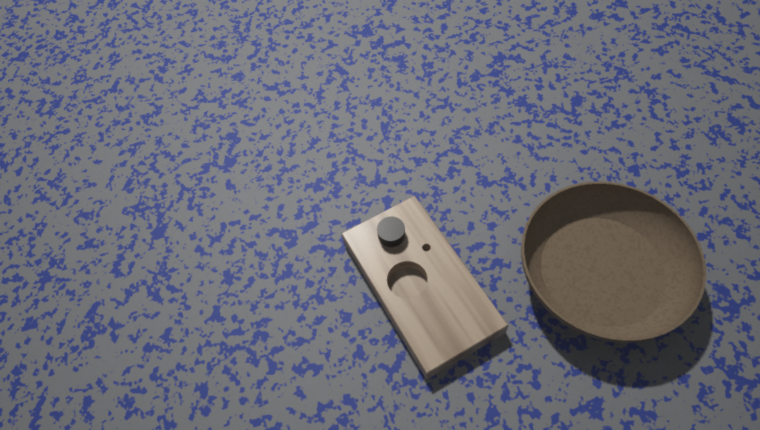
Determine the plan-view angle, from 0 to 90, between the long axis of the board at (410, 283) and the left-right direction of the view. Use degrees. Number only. 61
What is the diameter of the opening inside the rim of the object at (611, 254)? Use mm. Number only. 86
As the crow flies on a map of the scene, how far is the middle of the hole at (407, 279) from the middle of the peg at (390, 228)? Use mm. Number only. 28
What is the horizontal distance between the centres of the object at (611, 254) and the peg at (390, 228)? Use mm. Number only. 113
